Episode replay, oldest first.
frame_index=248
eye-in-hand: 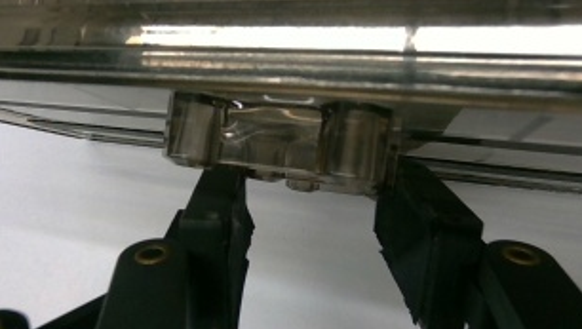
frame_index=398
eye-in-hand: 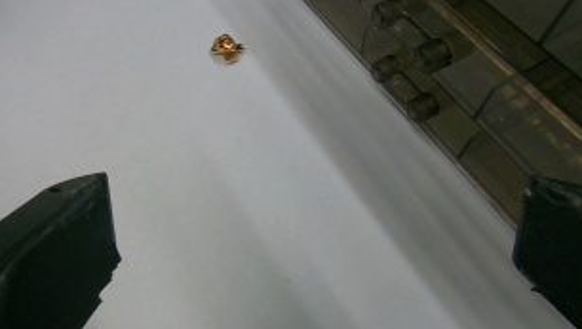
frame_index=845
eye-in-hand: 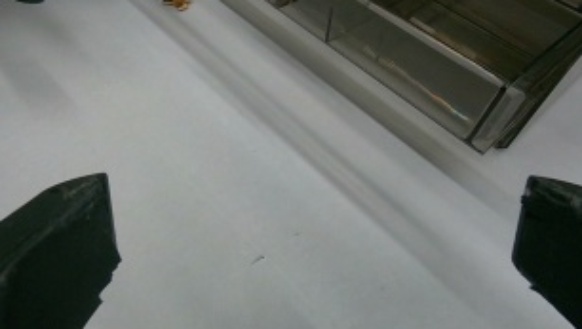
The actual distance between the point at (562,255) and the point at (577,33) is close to 103 millimeters.
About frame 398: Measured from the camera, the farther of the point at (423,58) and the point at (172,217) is the point at (172,217).
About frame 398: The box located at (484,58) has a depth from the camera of 140 millimeters.
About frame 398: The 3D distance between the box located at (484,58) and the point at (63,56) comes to 206 millimeters.
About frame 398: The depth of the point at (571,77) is 118 millimeters.
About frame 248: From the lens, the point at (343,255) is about 142 millimeters away.
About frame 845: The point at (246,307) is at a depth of 150 millimeters.
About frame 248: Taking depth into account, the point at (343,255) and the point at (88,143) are 119 millimeters apart.
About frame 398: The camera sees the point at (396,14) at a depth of 156 millimeters.
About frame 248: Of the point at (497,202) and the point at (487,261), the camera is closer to the point at (487,261).
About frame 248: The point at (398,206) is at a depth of 87 millimeters.
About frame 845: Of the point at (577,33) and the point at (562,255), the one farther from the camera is the point at (577,33).
